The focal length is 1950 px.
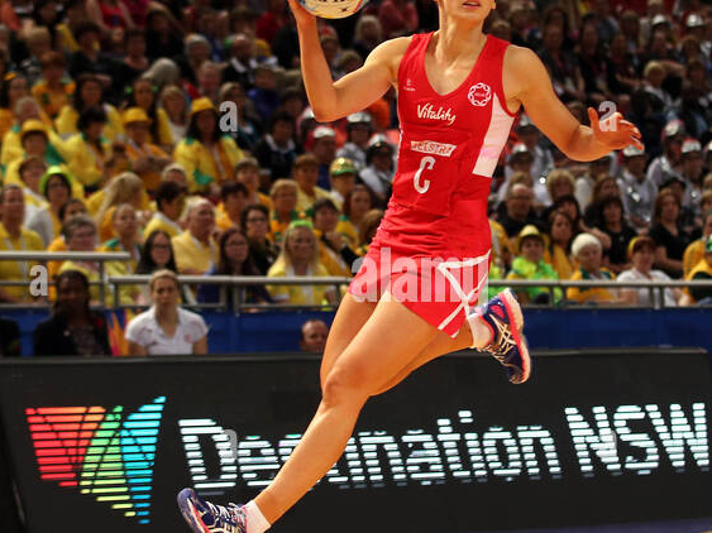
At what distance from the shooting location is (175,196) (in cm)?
1447

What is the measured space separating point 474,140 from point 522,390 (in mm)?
5642

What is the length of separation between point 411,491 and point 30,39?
251 inches

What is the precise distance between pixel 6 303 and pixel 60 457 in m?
2.10

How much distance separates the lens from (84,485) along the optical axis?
11.4 meters

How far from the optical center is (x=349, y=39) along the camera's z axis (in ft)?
66.3

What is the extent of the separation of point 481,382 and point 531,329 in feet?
4.79

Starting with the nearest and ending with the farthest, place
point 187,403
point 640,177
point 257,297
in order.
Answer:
point 187,403
point 257,297
point 640,177

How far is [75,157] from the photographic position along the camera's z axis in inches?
622

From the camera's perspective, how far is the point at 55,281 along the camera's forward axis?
1349 centimetres

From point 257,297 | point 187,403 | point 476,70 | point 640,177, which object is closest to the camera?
point 476,70

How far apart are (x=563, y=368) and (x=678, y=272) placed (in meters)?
3.39

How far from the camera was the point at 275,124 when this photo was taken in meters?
17.3

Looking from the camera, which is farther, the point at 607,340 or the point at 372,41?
the point at 372,41

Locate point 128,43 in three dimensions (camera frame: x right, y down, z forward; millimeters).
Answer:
(-2064, -2024, 17902)

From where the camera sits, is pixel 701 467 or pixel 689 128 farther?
pixel 689 128

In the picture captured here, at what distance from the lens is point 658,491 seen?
13.6 meters

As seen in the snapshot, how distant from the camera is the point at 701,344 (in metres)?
15.3

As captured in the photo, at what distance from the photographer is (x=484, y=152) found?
7854 mm

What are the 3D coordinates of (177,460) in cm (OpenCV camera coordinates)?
(-108, 117, 1179)

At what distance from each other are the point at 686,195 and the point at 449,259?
36.1ft

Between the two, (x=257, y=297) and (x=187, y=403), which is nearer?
(x=187, y=403)

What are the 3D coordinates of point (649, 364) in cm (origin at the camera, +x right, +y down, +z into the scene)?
(211, 70, 1394)
